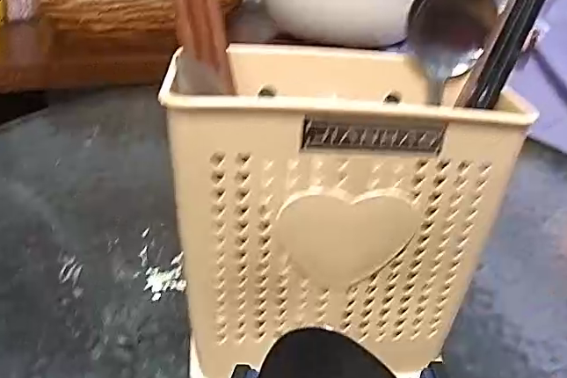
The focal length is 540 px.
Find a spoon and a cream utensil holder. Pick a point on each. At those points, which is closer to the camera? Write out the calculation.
Spoon: pixel (454, 18), depth ≈ 22.4 cm
Cream utensil holder: pixel (341, 204), depth ≈ 20.4 cm
Depths: 20.4 < 22.4
Answer: cream utensil holder
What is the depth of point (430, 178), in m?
0.204
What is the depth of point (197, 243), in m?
0.206
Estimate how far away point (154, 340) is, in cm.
28.6
